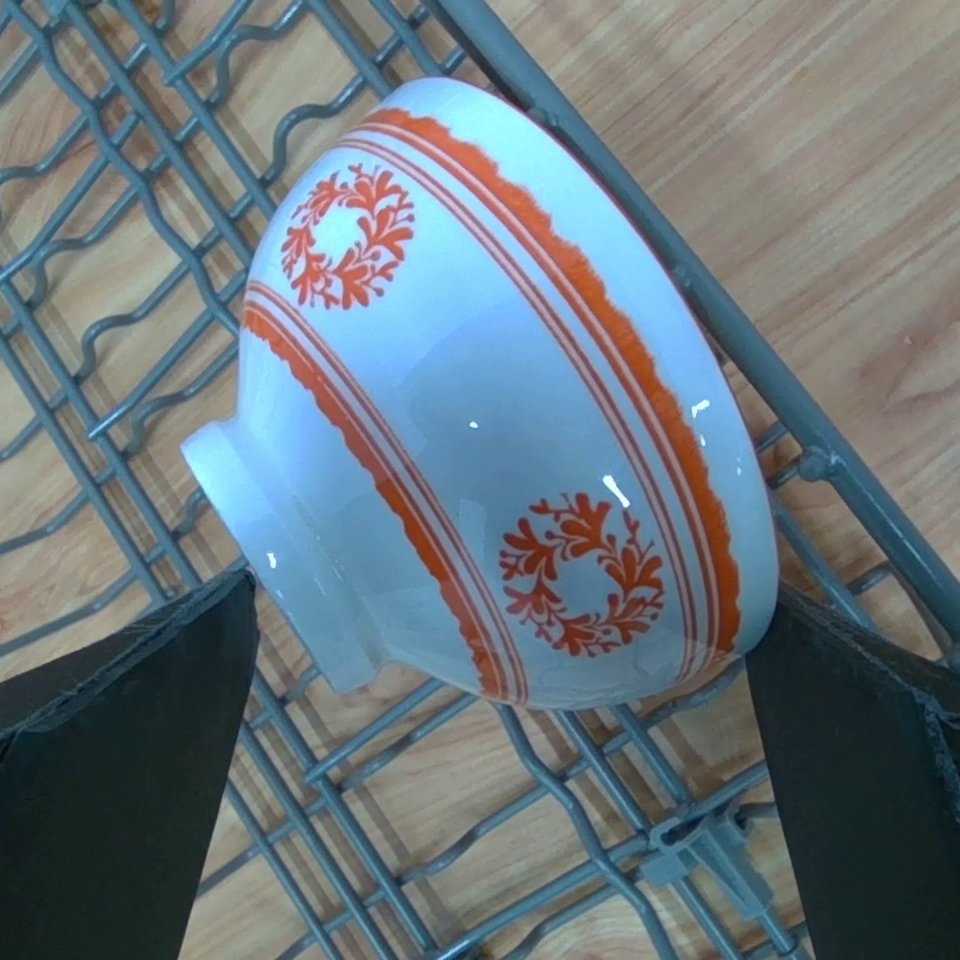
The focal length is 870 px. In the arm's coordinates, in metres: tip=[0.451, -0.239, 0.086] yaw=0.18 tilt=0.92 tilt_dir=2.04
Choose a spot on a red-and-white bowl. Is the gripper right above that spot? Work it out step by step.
Red-and-white bowl: at (500, 382)
Going straight down, the gripper lands at: (499, 598)
Offset right in the picture ≈ 0.016 m
Offset up in the picture ≈ 0.032 m
Picture right, in the arm's axes = (cos(yaw), sin(yaw)) = (cos(0.18), sin(0.18)) = (0.984, 0.179)
Picture up, in the arm's axes = (-sin(yaw), cos(yaw)) = (-0.179, 0.984)
Move = offset right * picture right + offset up * picture up = 0.016 * (0.984, 0.179) + 0.032 * (-0.179, 0.984) = (0.010, 0.034) m
New position = tip + move = (0.451, -0.239) + (0.010, 0.034) = (0.461, -0.205) m
Distance to move = sqrt(0.010^2 + 0.034^2) = 0.035 m
Lined up (within 0.02 m)? 0.035 >= 0.02, so no
